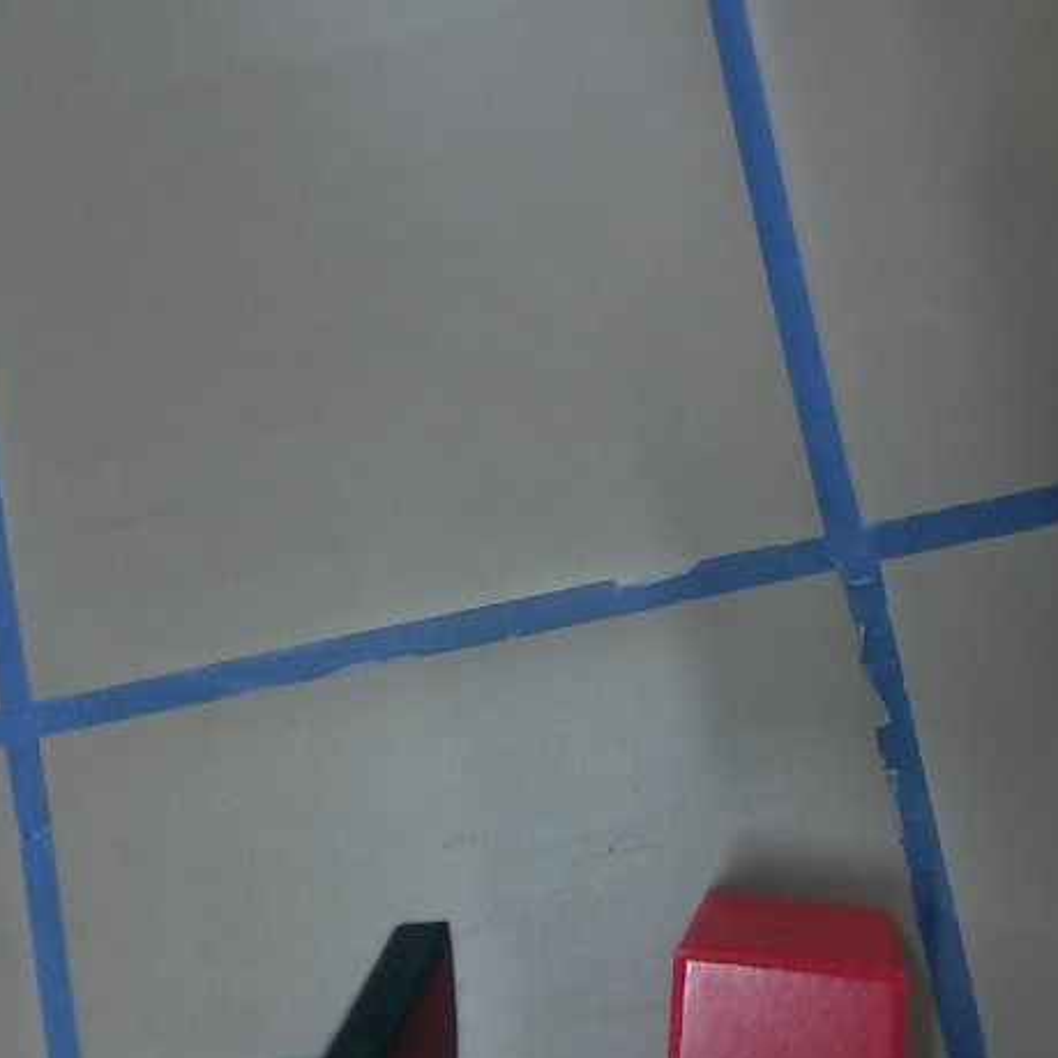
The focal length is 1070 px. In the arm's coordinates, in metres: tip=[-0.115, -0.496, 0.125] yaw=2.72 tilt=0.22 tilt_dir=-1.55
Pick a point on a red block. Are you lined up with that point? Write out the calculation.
Red block: at (787, 990)
Where the gripper would land: (784, 817)
Offset right in the image ~ 0.000 m
Offset up in the image ~ -0.027 m
Image right, in the arm's axes = (cos(yaw), sin(yaw)) = (cos(2.72), sin(2.72)) = (-0.912, 0.409)
Image up, in the arm's axes = (-sin(yaw), cos(yaw)) = (-0.409, -0.912)
Move = offset right * image right + offset up * image up = 0.000 * (-0.912, 0.409) + (-0.027) * (-0.409, -0.912) = (0.011, 0.025) m
New position = tip + move = (-0.115, -0.496) + (0.011, 0.025) = (-0.104, -0.471) m
Distance to move = sqrt(0.011**2 + 0.025**2) = 0.027 m
Lined up (within 0.02 m)? 0.027 >= 0.02, so no
